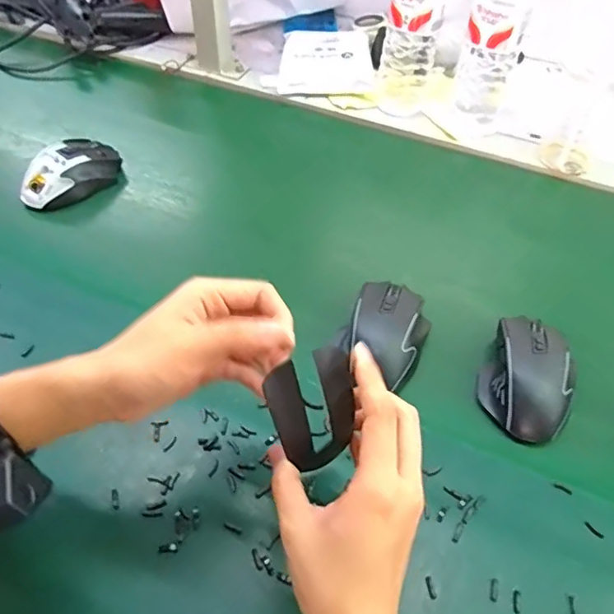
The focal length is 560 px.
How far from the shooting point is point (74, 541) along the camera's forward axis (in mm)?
379

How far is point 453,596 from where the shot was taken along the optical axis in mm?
364

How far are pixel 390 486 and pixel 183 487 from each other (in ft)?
0.610

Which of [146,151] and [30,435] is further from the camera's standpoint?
[146,151]

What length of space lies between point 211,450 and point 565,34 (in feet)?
2.610

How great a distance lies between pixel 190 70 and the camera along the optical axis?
2.634 feet

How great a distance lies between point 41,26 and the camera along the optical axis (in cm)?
83.1

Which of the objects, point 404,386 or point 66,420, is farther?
point 404,386

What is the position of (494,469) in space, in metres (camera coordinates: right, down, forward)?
(0.143, 0.124, 0.424)

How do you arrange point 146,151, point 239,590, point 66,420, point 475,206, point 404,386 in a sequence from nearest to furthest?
point 66,420, point 239,590, point 404,386, point 146,151, point 475,206

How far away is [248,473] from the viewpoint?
0.412 metres

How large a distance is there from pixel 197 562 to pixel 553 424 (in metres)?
0.288

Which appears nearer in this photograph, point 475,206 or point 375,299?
point 375,299

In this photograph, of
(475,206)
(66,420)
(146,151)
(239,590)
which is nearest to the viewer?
(66,420)

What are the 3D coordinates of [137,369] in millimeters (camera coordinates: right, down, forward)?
(-92, 34, 301)

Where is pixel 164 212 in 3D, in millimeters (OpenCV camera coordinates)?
(-161, -106, 627)

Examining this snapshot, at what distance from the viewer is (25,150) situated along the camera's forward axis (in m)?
0.682

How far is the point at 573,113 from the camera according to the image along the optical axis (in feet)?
2.467

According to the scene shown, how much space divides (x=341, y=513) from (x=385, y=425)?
50mm

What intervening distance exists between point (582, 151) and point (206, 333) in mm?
584

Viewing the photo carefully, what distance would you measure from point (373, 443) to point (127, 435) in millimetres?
220

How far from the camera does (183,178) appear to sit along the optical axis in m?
0.663

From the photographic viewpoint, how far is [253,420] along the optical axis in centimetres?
43.8
